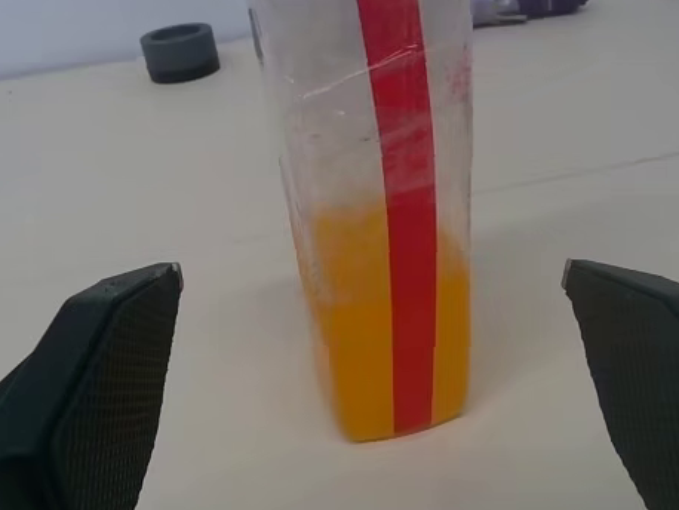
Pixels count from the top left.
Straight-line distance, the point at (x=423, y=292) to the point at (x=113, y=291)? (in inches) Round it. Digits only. 3
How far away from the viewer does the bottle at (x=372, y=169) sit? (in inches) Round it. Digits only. 5
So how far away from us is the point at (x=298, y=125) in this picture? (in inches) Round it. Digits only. 5
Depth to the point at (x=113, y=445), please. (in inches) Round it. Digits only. 3
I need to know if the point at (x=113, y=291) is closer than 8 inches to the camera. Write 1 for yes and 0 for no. 1
